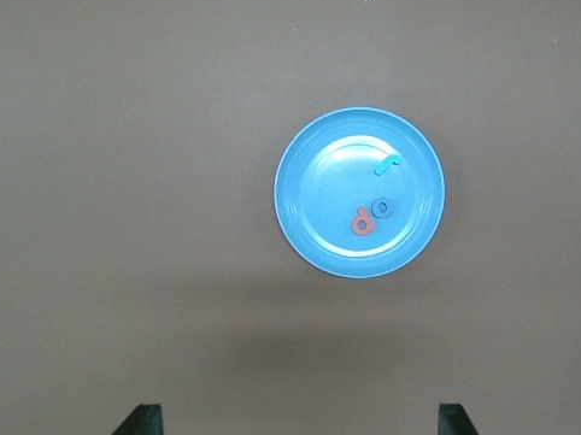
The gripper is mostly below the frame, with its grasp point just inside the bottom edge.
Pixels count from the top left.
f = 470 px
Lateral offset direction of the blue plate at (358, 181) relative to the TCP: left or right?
Confirmed: right.
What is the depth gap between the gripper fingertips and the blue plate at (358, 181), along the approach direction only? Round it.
40 cm more.
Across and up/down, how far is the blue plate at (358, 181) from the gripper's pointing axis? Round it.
It's 4 cm to the right and 9 cm up.
